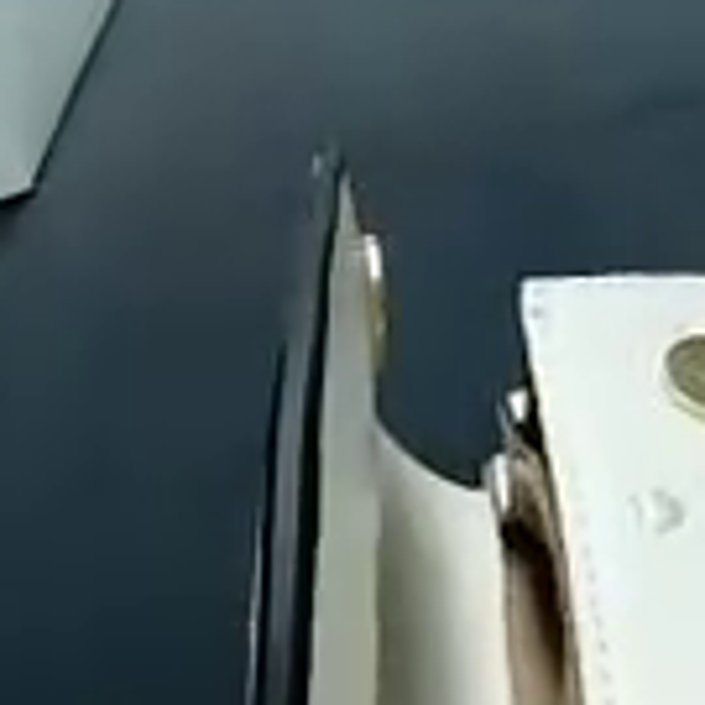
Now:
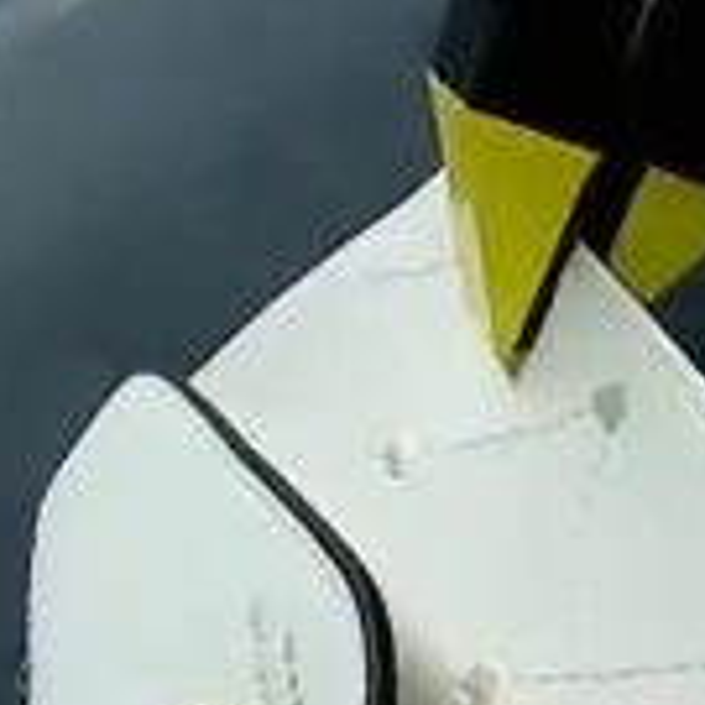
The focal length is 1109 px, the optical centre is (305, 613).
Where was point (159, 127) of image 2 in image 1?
[541, 14]
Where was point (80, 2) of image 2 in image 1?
out of view
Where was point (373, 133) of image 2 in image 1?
out of view
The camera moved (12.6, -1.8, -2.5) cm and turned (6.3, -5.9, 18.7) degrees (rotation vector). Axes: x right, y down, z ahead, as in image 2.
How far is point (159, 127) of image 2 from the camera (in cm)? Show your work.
In image 1: (541, 14)
Lens distortion: too large to triangulate
Estimated depth ≈ 44.8 cm
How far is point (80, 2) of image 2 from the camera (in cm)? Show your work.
In image 1: out of view, so can't triangulate
Estimated depth ≈ 67.0 cm
